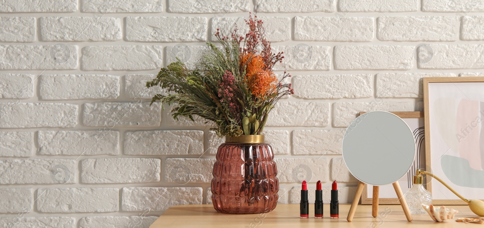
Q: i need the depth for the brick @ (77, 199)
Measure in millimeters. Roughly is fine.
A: 1053 mm
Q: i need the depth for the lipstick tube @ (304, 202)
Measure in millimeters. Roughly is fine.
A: 920 mm
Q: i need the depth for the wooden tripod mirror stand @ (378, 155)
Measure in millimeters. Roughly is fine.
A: 905 mm
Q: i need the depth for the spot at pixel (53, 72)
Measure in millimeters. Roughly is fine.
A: 1066 mm
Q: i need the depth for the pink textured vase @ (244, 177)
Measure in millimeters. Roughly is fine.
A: 920 mm
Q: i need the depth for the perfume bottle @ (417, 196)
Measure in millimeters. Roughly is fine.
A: 950 mm
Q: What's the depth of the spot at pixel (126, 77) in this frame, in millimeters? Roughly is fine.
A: 1058 mm
